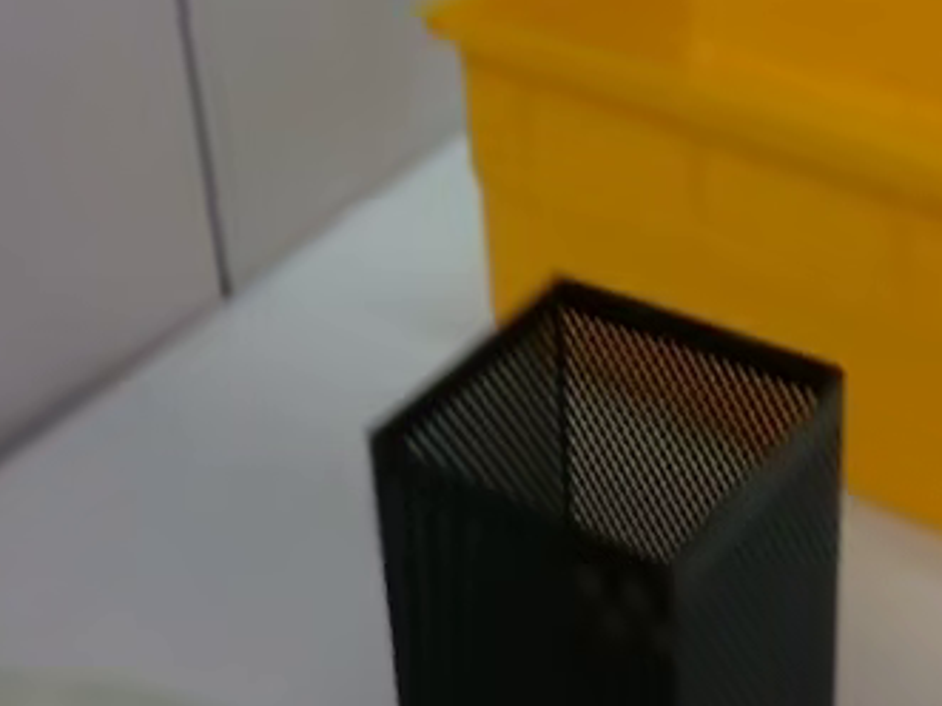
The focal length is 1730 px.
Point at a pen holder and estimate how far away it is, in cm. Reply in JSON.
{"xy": [607, 502], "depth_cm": 40.9}
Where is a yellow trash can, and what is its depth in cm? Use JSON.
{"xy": [690, 140], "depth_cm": 46.6}
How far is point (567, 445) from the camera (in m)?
0.409
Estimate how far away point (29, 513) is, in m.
0.505
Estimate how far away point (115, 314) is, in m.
0.563
